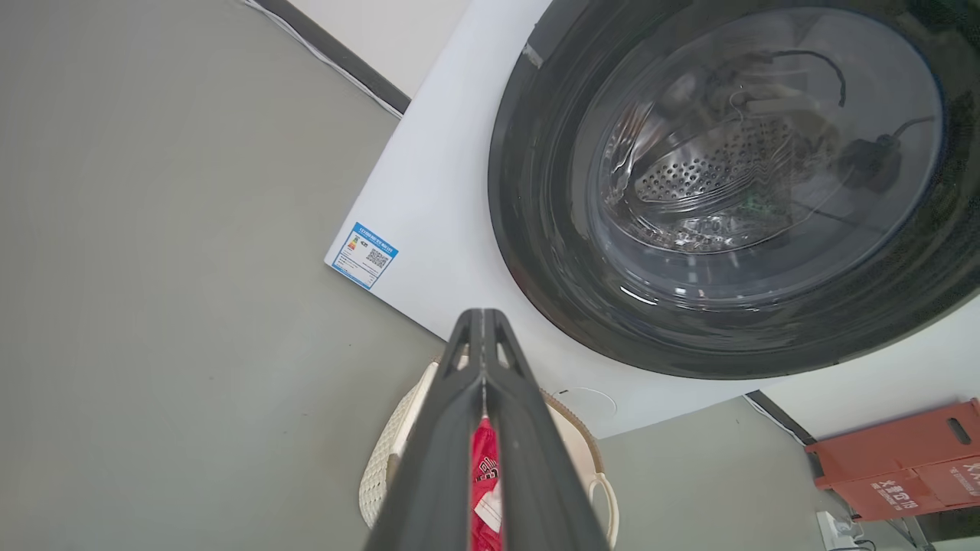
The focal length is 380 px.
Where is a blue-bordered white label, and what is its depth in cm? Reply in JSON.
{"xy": [365, 255], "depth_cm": 53.6}
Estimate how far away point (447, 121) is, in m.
0.41
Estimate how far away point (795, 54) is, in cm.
31.4
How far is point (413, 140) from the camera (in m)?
0.43
